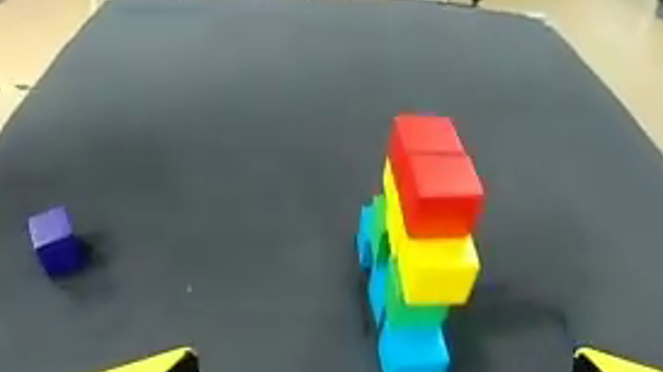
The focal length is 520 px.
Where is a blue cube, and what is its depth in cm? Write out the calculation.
Pixel: (414, 353)
Endpoints: (380, 358), (448, 358)
Apparent size = 448 - 380 = 68 px
Actual size ~ 3.6 cm
Distance from the camera = focal length * actual size / apparent size = 520 * 3.6 / 68 = 27.5 cm
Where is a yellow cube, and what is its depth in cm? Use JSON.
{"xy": [440, 268], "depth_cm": 23.1}
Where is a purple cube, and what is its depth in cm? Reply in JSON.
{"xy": [57, 244], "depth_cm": 26.5}
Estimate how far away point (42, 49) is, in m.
1.920
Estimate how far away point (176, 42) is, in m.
0.538
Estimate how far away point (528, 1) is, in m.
3.367
